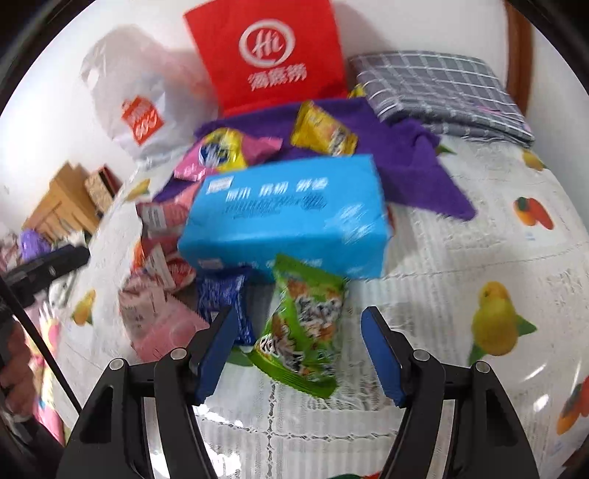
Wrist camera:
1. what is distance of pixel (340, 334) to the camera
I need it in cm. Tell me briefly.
Around 15.4 cm.
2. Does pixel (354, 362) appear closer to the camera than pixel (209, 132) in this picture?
yes
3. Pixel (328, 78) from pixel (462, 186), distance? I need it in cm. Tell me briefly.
Close to 26.6 cm.
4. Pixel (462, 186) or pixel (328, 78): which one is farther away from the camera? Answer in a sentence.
Pixel (328, 78) lies farther out.
